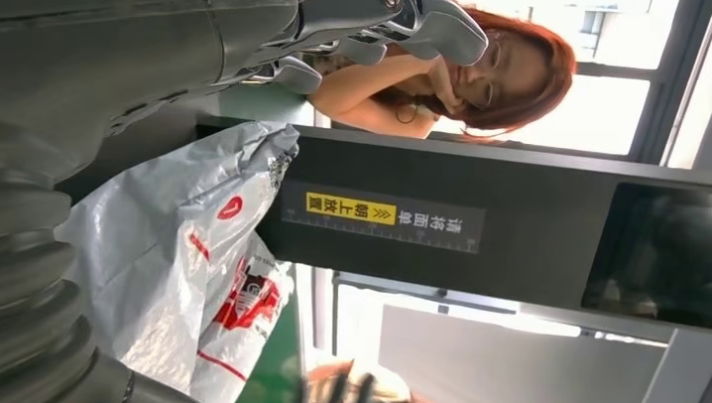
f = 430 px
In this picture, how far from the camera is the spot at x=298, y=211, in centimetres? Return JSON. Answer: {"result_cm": 37.0}
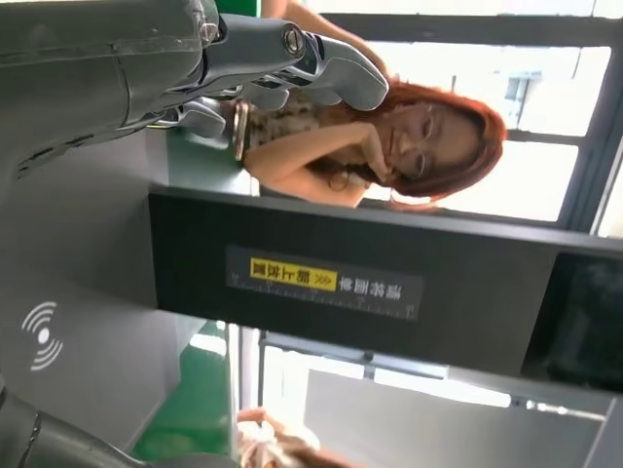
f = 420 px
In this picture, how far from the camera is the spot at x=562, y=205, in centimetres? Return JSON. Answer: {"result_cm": 180.4}
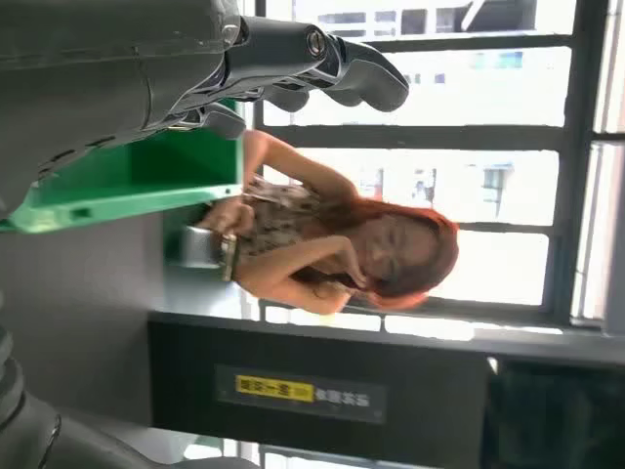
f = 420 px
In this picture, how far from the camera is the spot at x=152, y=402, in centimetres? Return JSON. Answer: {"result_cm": 44.1}
